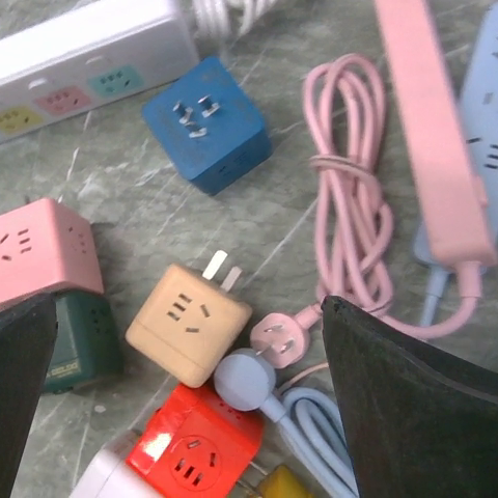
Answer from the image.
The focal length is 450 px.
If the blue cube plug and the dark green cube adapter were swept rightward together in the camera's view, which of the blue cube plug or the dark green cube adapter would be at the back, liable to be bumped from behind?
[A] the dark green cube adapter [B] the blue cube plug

[A] the dark green cube adapter

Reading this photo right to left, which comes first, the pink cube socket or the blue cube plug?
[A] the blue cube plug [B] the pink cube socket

[A] the blue cube plug

